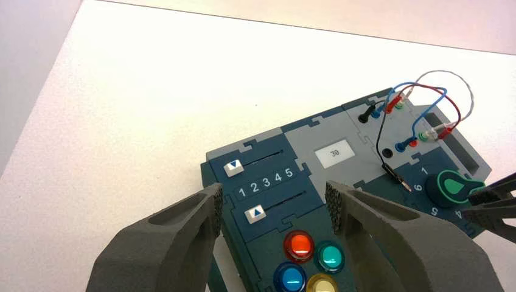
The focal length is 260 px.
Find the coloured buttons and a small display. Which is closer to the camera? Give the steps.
Coloured buttons: pixel (300, 246), depth ≈ 26.1 cm
Small display: pixel (334, 154), depth ≈ 32.5 cm
Comparison: 26.1 < 32.5
Closer to the camera: coloured buttons
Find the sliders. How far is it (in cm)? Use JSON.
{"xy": [255, 213], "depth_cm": 26.6}
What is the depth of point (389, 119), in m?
0.36
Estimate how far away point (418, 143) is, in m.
0.35
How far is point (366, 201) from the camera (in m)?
0.10
